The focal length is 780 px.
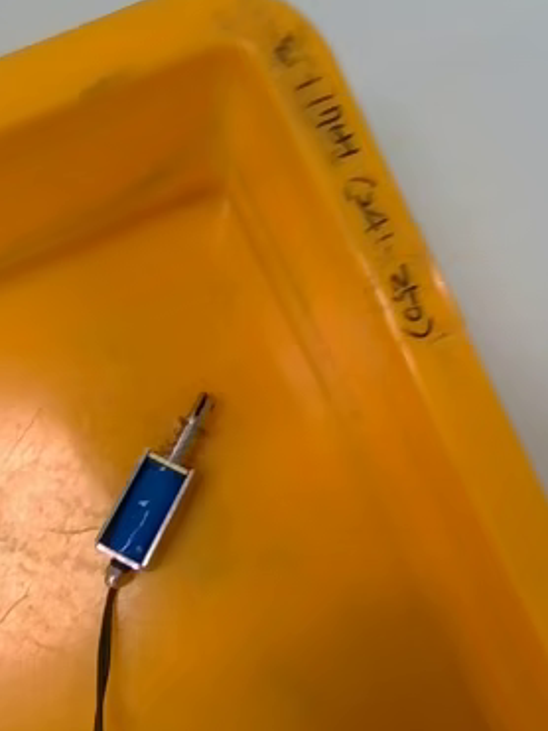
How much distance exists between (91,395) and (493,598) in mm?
124

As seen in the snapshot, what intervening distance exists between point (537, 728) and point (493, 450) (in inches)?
2.95

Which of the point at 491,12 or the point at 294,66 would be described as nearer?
the point at 294,66

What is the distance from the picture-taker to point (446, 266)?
0.812ft

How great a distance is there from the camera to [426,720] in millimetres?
216

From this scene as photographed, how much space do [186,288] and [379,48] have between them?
103 millimetres

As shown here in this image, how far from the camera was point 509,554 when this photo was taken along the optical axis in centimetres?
16.1

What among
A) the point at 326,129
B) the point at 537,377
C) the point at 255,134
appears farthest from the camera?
the point at 537,377

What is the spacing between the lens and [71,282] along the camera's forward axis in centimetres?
23.1

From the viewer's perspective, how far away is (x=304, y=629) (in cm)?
21.8

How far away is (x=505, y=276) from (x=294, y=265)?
0.08m

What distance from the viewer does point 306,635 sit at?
0.713 ft

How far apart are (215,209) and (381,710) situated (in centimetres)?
15.6

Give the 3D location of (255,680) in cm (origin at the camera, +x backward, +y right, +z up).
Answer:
(-21.3, -0.5, -9.0)

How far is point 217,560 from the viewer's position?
0.22 m

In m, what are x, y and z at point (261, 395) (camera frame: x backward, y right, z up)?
(-0.230, -0.004, -0.009)

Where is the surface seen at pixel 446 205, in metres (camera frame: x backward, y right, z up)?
(-0.252, 0.055, 0.050)

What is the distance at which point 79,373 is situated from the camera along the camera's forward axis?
0.23 meters

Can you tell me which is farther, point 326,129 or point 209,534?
point 209,534

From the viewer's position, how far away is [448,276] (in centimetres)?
24.7

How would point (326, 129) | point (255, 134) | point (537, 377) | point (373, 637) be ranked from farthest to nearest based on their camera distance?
point (537, 377) > point (373, 637) > point (255, 134) > point (326, 129)

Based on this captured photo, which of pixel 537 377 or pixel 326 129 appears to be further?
pixel 537 377

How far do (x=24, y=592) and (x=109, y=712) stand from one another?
1.63 inches
